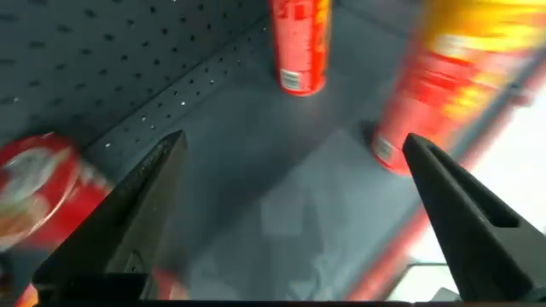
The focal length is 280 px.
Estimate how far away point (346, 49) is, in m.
0.40
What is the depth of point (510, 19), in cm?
14.3
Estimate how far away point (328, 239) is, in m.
0.28
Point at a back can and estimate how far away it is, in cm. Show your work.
Location: (300, 43)
Edge pixels: (275, 48), (328, 48)
Size in pixels = 328 - 275 = 53 px
Actual size ~ 5.7 cm
Depth = focal length * actual size / size in pixels = 280 * 5.7 / 53 = 30.1 cm
